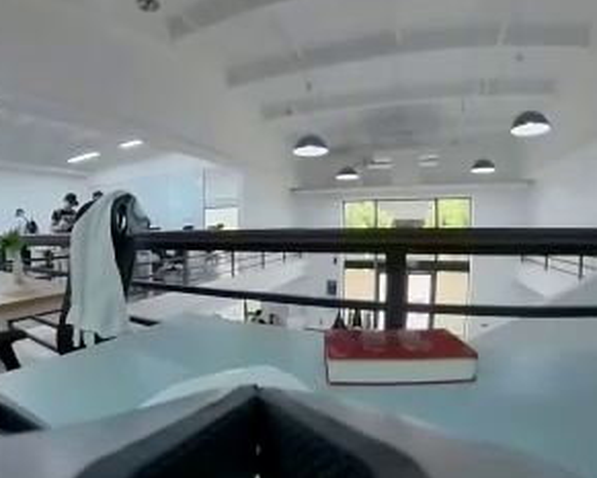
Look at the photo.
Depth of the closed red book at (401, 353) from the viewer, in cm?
Roughly 53.3 centimetres
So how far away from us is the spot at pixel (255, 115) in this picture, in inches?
Roughly 217.9 inches
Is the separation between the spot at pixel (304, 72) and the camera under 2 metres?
No
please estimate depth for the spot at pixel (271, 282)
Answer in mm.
Roughly 6043 millimetres
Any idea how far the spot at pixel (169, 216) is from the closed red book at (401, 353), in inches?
Roughly 207.3 inches
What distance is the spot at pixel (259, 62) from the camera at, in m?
Roughly 4.411 metres
